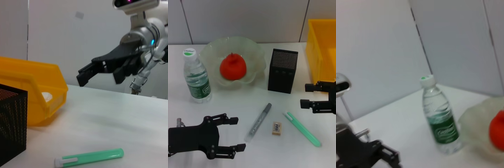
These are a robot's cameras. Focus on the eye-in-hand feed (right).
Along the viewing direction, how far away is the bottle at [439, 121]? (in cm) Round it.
About 44 cm.
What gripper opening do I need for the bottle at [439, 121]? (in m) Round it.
About 0.06 m.
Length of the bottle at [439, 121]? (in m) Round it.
About 0.18 m.
